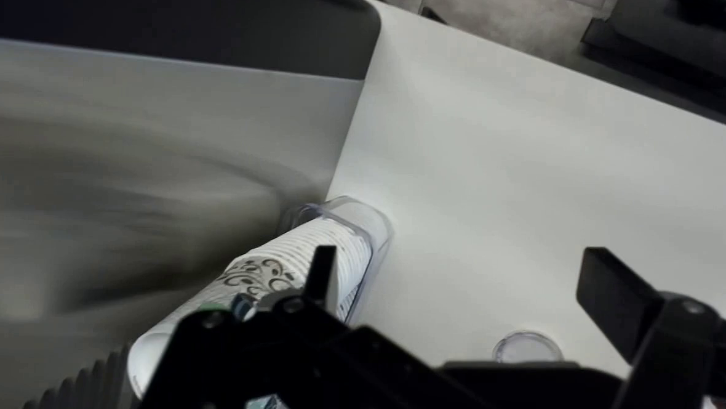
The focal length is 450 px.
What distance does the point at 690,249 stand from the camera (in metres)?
0.45

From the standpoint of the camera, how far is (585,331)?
501 millimetres

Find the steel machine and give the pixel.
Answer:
[128,142]

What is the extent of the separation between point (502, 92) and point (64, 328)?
432mm

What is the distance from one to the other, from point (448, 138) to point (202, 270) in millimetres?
295

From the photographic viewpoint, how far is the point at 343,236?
437 mm

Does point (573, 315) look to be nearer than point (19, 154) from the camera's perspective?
No

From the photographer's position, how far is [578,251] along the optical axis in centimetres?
48.8

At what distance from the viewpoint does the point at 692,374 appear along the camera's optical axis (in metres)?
0.08

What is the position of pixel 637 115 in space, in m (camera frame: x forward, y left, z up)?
(0.444, -0.272, 0.088)

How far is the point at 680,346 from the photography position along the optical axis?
0.298 feet

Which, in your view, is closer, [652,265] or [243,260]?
[243,260]

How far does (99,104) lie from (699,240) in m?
0.53

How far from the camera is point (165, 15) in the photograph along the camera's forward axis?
0.24 metres

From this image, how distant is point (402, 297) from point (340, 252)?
0.18m

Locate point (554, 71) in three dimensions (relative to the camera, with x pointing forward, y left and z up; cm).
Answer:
(46.1, -19.6, 13.6)

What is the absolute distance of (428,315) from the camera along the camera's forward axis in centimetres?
55.7

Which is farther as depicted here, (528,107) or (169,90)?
(528,107)
